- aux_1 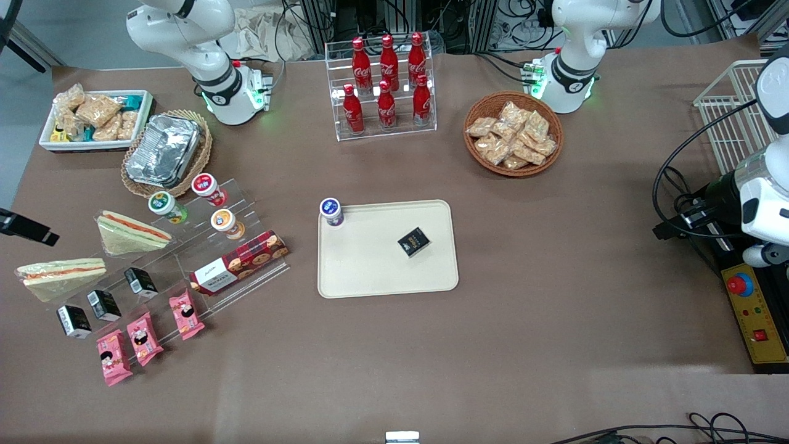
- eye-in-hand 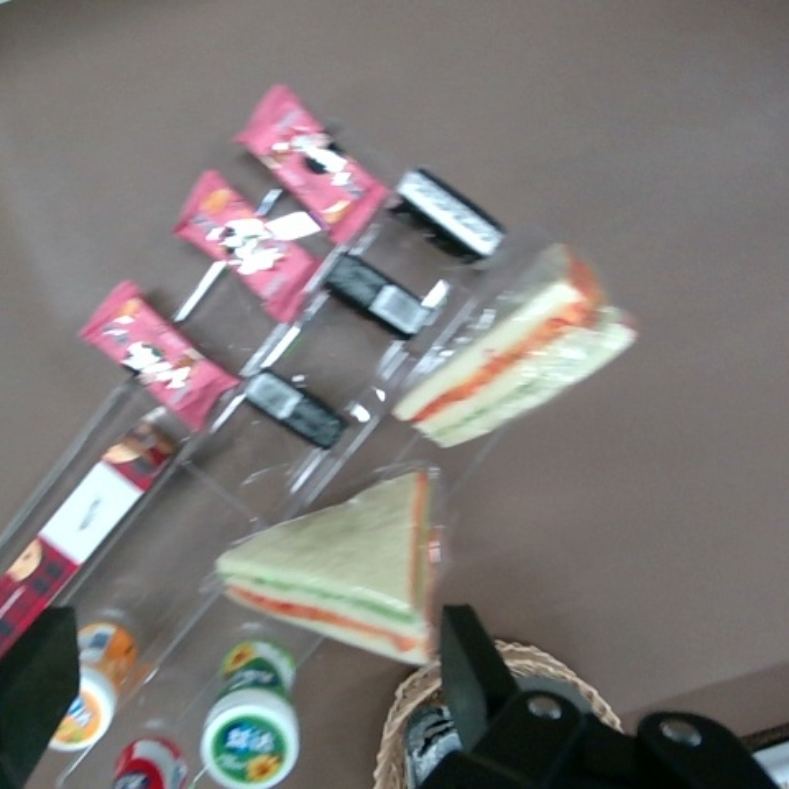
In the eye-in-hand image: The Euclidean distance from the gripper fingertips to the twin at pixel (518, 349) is 0.24 m.
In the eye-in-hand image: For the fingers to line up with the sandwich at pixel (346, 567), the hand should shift 0.03 m right.
